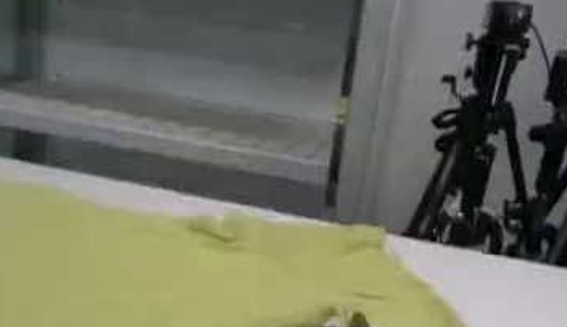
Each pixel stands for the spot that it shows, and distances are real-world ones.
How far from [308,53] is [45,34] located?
2.345 feet

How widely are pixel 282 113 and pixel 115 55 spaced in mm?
466

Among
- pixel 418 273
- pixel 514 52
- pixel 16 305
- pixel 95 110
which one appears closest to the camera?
pixel 16 305

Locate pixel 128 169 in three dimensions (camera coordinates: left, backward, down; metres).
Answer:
(0.412, -1.480, 0.022)

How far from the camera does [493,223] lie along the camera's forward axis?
99.7cm

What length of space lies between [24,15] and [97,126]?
0.57 metres

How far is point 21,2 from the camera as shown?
4.824 ft

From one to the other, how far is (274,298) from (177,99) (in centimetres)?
109.6

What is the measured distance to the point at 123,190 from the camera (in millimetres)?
563

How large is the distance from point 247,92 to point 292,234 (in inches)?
36.37

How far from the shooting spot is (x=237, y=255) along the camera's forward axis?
44.2 centimetres

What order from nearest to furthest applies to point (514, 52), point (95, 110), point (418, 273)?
point (418, 273) < point (514, 52) < point (95, 110)

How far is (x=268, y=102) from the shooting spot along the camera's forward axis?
1.37 meters

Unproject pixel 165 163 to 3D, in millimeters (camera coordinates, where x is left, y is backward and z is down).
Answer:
(306, -1440, 4)

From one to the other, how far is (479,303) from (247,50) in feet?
3.47

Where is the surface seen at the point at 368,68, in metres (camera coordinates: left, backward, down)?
(-0.137, -0.868, -0.150)

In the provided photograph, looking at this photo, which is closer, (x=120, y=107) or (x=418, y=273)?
(x=418, y=273)

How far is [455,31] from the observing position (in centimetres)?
135.2

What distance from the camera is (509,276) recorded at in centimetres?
45.6

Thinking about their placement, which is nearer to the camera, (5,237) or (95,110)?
(5,237)

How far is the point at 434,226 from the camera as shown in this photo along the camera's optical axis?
3.331 ft

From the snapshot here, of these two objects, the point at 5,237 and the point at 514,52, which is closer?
the point at 5,237

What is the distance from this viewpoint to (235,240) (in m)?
0.47
